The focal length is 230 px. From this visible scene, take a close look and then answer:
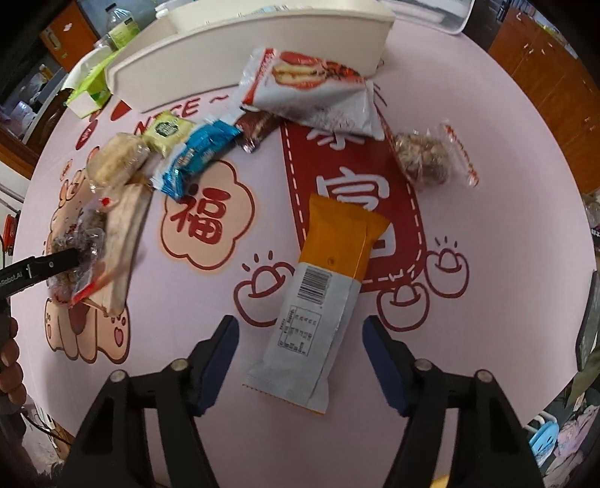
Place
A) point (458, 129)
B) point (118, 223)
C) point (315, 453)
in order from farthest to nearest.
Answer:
point (458, 129) > point (118, 223) > point (315, 453)

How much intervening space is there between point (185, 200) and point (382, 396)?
20.5 centimetres

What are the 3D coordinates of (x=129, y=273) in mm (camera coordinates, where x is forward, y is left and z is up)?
(152, 143, -12)

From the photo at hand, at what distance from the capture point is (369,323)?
10.2cm

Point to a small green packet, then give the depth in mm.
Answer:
(165, 131), 162 mm

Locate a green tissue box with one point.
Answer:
[90, 86]

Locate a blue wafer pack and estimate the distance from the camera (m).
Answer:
(199, 154), 0.148 m

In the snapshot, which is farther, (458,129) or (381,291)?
(458,129)

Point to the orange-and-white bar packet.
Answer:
(319,300)

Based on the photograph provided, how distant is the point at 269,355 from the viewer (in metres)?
0.122

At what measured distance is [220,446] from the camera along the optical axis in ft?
0.400

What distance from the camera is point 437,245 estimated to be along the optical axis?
0.147 m

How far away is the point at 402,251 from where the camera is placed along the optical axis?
0.147 metres

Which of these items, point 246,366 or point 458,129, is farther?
point 458,129

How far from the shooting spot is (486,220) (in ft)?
0.490

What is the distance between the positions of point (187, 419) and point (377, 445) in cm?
14.4

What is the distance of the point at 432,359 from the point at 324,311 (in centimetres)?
9.0

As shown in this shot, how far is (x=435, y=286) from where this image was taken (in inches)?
5.56

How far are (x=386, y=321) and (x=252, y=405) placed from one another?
0.349 feet

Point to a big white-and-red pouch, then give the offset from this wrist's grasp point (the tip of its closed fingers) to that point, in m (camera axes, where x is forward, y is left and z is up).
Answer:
[311, 94], offset (-0.004, -0.006, 0.147)

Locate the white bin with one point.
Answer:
[263,41]

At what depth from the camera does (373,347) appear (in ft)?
0.314

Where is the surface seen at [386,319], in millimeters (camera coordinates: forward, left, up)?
(139, -56, -40)
